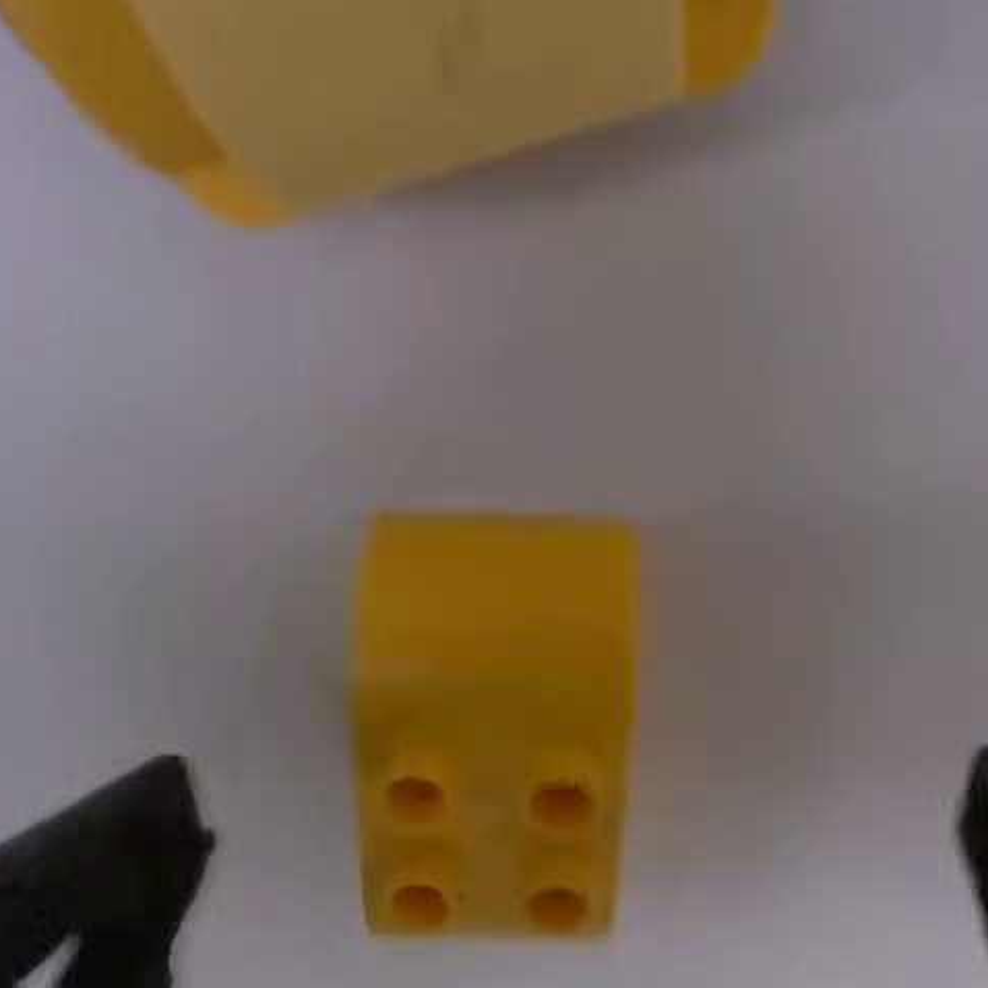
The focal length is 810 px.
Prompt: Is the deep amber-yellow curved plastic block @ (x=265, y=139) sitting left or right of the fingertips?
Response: Left

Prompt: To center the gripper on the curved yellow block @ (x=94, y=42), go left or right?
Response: Left

